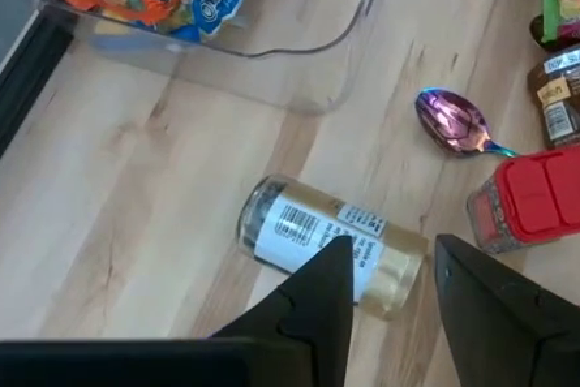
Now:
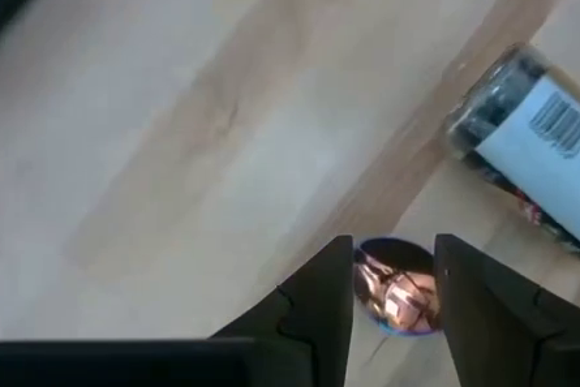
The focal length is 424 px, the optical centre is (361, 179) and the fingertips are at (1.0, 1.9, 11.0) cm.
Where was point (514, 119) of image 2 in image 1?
[264, 228]
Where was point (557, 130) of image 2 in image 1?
[293, 229]
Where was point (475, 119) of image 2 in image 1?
[248, 232]
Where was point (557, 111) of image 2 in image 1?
[290, 216]
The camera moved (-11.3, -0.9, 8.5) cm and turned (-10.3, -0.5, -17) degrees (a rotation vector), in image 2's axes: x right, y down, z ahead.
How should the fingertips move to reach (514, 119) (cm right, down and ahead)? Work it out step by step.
Same point in image 1: (264, 228)
Lens distortion: small
With the camera's turn undone = (264, 228) rotated by (10.3, 0.5, 17) degrees = (269, 123)
Shift in x = 269 − 514 = -245 px
Pixels from centre = 269 − 361 = -92 px
Depth = (focal length × move right − pixels from centre × move ahead) ÷ shift = (424 × (-11.3) − (-92) × 8.5) ÷ (-245) = (-4791.2 − (-782)) ÷ (-245) = -4009.2 ÷ (-245) = 16.4 cm
Right of the camera = (x − centre x) × depth ÷ focal length = (514 − 361) × 16.4 ÷ 424 = 5.9 cm
Down from the camera = (y − centre y) × depth ÷ focal length = (119 − 179) × 16.4 ÷ 424 = -2.3 cm
Offset = (right, down, depth) − fingertips = (5.9, -2.3, 16.4) − (1.0, 1.9, 11.0) = (4.9, -4.2, 5.4) cm
If I closed now, would that point be between the fingertips? no
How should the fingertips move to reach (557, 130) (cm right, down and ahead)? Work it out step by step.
Same point in image 1: (293, 229)
Lens distortion: small
With the camera's turn undone = (293, 229) rotated by (10.3, 0.5, 17) degrees = (296, 132)
Shift in x = 296 − 557 = -261 px
Pixels from centre = 296 − 361 = -65 px
Depth = (focal length × move right − pixels from centre × move ahead) ÷ shift = (424 × (-11.3) − (-65) × 8.5) ÷ (-261) = (-4791.2 − (-552.5)) ÷ (-261) = -4238.7 ÷ (-261) = 16.2 cm
Right of the camera = (x − centre x) × depth ÷ focal length = (557 − 361) × 16.2 ÷ 424 = 7.5 cm
Down from the camera = (y − centre y) × depth ÷ focal length = (130 − 179) × 16.2 ÷ 424 = -1.9 cm
Offset = (right, down, depth) − fingertips = (7.5, -1.9, 16.2) − (1.0, 1.9, 11.0) = (6.5, -3.8, 5.2) cm
If I closed now, would that point be between the fingertips? no
